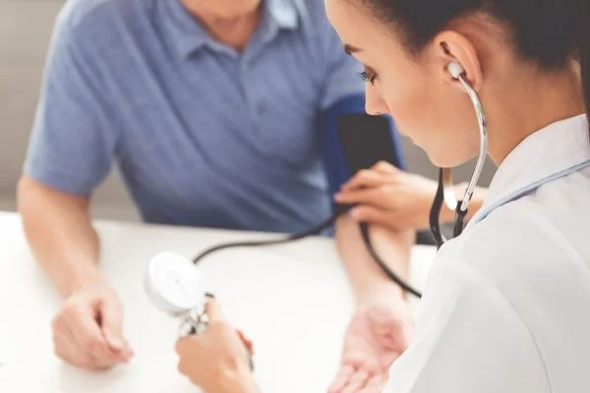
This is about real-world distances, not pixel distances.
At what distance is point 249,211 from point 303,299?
0.83ft

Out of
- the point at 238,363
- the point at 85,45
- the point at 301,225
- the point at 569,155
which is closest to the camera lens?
the point at 569,155

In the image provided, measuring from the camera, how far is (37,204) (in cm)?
104

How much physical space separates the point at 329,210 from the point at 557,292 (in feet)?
2.45

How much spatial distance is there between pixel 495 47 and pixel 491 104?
0.04 meters

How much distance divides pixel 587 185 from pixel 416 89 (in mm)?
136

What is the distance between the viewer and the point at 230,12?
3.29ft

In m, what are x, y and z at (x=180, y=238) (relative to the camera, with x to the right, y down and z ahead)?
(-0.14, 0.05, 1.04)

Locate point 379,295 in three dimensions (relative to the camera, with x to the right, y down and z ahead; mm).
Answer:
(96, 113, 940)

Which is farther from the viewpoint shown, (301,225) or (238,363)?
(301,225)

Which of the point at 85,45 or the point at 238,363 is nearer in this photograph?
the point at 238,363

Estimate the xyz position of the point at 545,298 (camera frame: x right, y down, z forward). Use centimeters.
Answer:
(15, 6, 50)

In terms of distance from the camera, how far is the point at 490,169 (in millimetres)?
1398

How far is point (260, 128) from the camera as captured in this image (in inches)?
42.9

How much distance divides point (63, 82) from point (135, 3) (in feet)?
0.43

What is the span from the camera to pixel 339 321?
36.3 inches

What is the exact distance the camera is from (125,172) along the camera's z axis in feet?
3.76

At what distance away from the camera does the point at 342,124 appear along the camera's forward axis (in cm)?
107

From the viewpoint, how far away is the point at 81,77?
39.7 inches

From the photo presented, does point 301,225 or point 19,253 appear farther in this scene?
point 301,225

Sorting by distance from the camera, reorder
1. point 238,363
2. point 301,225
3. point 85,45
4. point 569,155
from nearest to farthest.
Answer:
point 569,155
point 238,363
point 85,45
point 301,225

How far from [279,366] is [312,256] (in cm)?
19

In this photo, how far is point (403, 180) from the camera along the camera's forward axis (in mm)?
1073
